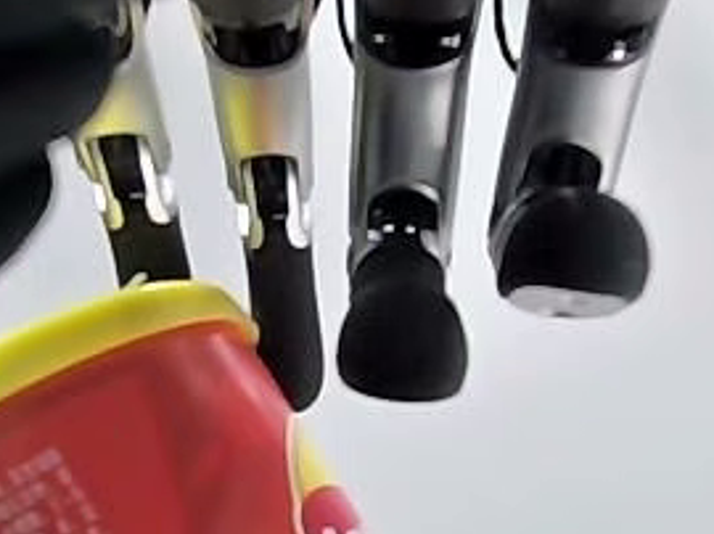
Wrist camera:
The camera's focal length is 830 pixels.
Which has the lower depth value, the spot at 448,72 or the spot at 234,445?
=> Should be the spot at 234,445.
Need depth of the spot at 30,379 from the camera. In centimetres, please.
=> About 10.5 cm.
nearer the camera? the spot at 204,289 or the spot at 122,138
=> It looks like the spot at 204,289 is nearer.
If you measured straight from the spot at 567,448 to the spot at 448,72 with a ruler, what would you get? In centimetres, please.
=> About 94.3 cm apart.
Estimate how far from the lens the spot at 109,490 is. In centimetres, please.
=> Maybe 10.2 cm.
